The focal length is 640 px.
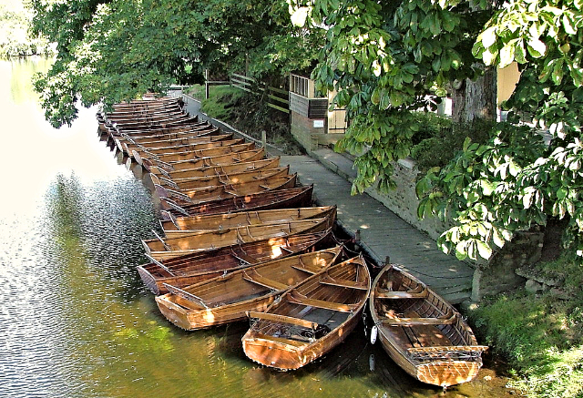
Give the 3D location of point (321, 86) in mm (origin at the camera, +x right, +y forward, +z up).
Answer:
(380, 8148, 1449)

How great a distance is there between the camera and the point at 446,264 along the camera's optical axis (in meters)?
11.8

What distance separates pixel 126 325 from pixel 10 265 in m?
4.35

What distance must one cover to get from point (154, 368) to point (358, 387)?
303 cm

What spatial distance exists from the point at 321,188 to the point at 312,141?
13.3 ft

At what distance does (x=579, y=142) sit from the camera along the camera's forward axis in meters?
6.37

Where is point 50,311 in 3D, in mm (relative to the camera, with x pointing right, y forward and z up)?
(-4348, 11461, -2022)

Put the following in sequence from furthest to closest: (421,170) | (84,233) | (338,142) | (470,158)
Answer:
1. (84,233)
2. (421,170)
3. (338,142)
4. (470,158)

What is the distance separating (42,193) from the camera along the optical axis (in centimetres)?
1944

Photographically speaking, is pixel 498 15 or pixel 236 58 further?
pixel 236 58

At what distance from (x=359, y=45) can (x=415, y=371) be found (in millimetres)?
4375

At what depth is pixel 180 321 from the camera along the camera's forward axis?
10398 millimetres

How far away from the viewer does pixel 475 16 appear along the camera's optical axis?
8.45 m

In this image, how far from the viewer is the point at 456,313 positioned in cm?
958

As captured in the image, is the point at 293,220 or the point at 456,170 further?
the point at 293,220

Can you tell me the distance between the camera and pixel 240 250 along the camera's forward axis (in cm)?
1234

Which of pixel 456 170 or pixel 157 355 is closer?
pixel 456 170

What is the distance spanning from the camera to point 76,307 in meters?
11.6

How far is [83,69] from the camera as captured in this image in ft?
66.6

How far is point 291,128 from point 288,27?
16.0 ft

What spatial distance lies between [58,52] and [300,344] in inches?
809

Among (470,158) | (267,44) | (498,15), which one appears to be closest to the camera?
(498,15)

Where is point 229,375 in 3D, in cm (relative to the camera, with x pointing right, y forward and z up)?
(-91, 926, -258)
